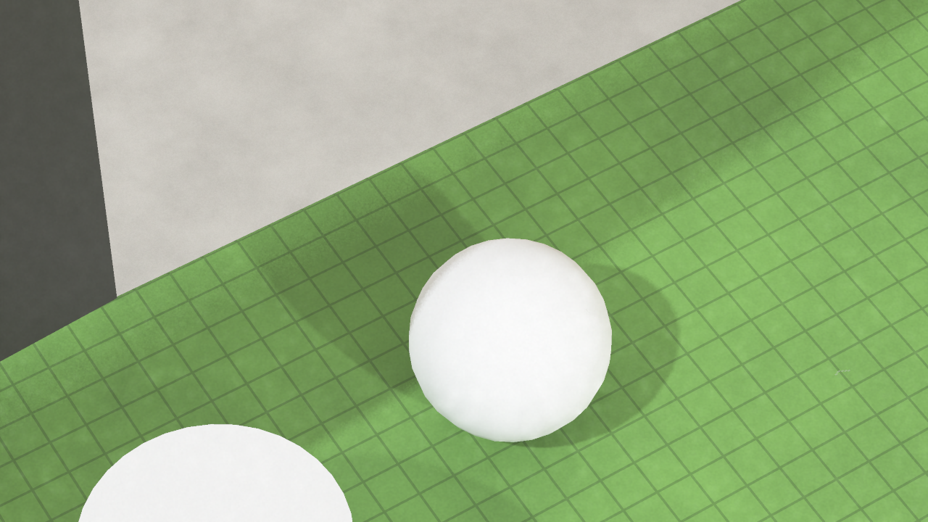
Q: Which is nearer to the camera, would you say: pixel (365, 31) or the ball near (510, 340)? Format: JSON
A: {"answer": "ball near (510, 340)"}
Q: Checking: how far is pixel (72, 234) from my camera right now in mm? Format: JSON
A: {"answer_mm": 524}
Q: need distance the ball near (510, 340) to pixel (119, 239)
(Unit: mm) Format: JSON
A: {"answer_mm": 951}
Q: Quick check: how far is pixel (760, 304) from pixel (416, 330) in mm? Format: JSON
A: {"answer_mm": 97}
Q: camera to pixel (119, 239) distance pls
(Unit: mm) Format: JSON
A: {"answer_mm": 1557}
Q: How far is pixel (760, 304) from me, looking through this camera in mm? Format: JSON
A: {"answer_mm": 690}
